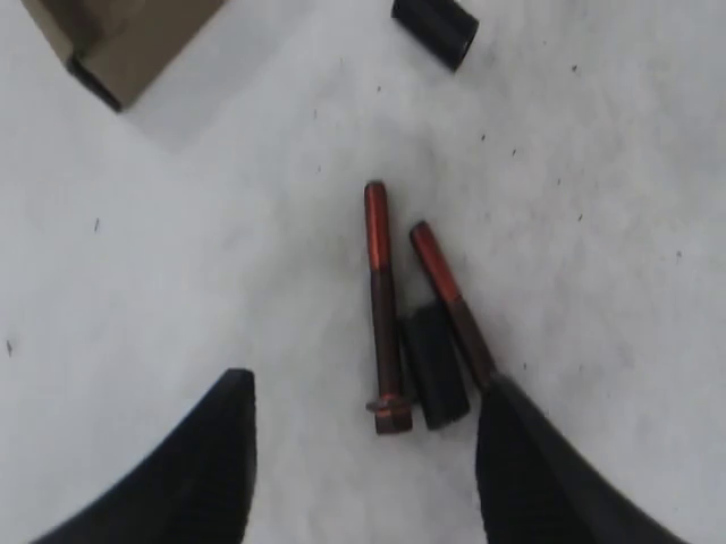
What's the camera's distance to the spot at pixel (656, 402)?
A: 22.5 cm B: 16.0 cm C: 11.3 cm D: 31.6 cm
A: 22.5 cm
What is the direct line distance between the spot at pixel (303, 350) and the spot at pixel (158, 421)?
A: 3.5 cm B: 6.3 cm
B: 6.3 cm
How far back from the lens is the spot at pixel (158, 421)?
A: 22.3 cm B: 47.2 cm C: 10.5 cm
A: 22.3 cm
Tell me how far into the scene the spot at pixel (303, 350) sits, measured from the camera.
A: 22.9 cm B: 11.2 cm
A: 22.9 cm
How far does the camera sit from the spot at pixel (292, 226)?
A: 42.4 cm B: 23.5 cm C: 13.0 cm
B: 23.5 cm
